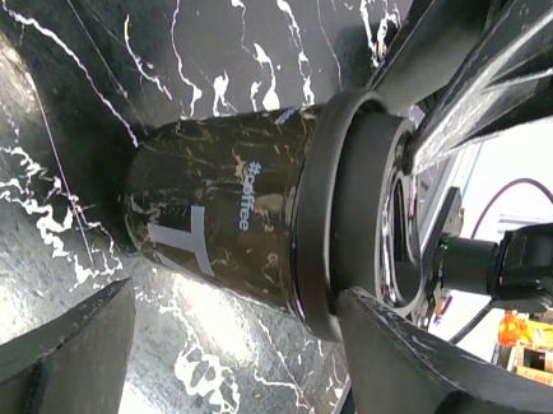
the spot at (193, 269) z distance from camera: 18.9 cm
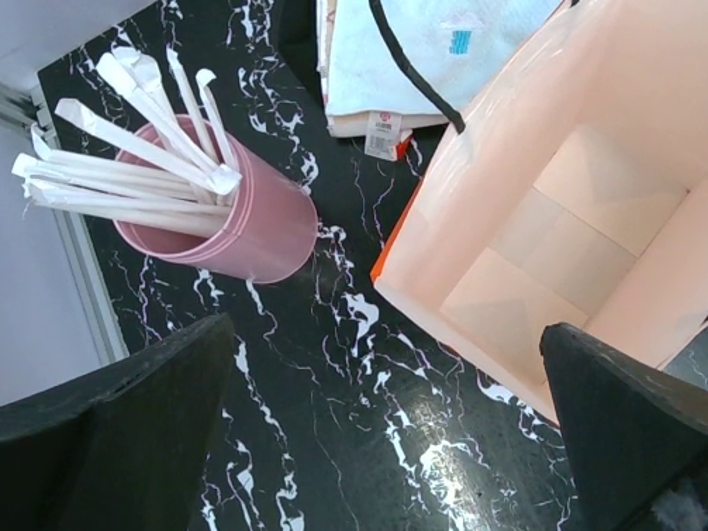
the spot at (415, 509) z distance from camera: 46.7 cm
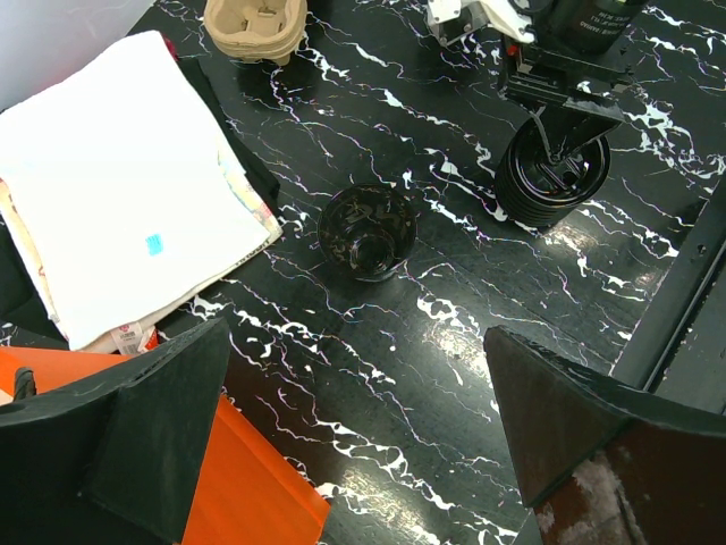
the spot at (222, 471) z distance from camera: 32.5 cm
